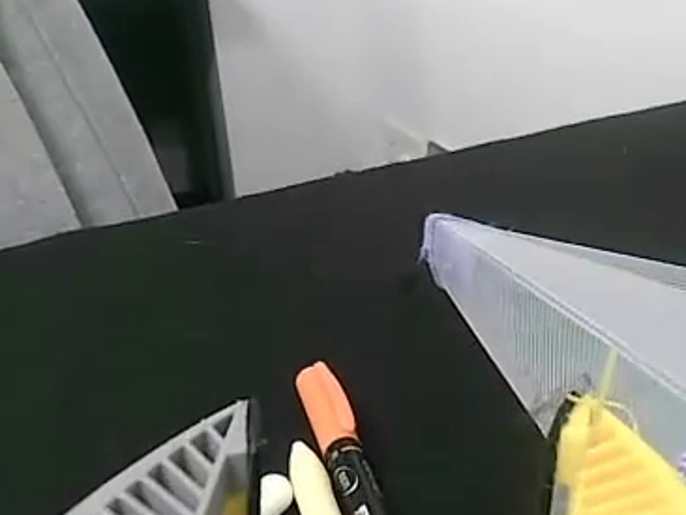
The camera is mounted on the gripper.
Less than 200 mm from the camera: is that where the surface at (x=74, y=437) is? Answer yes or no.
No
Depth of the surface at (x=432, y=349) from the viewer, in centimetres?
About 31.4 cm
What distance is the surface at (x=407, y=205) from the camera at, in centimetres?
About 41.1 cm
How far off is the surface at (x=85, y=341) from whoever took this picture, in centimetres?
About 33.3 cm
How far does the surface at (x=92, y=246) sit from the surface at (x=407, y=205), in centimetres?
About 15.0 cm
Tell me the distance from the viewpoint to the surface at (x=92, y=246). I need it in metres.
About 0.397 m
